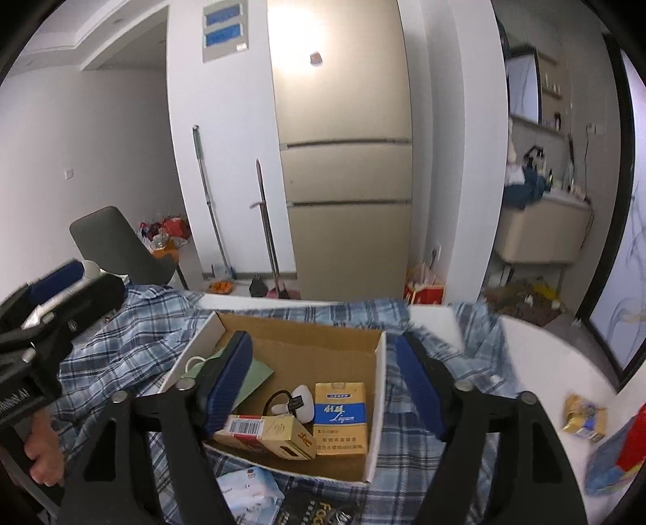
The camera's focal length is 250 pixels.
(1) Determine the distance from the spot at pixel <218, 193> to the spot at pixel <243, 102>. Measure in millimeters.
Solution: Best guess: 644 millimeters.
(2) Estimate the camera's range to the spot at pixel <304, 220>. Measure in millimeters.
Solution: The spot at pixel <304, 220> sits about 1048 millimeters away.
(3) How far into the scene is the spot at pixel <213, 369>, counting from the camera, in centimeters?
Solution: It's about 8.6 centimeters away.
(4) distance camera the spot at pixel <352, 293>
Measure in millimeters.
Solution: The camera is 1217 millimeters from the spot at pixel <352, 293>.
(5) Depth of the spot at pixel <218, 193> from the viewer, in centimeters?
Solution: The camera is 154.8 centimeters from the spot at pixel <218, 193>.
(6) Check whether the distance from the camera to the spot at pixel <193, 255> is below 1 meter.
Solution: No.
